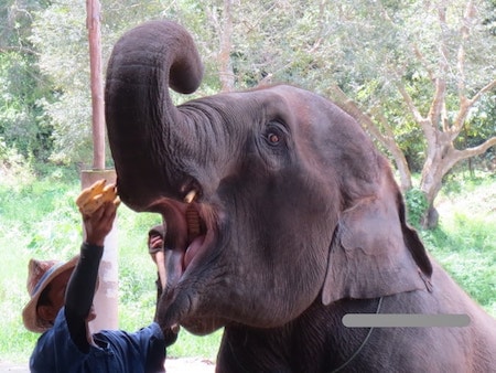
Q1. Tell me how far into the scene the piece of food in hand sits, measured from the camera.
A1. I'd estimate 316cm.

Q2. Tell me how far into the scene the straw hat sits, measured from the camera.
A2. I'd estimate 415cm.

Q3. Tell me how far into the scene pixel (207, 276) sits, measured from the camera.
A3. I'd estimate 272cm.

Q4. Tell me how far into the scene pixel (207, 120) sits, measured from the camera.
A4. I'd estimate 276cm.

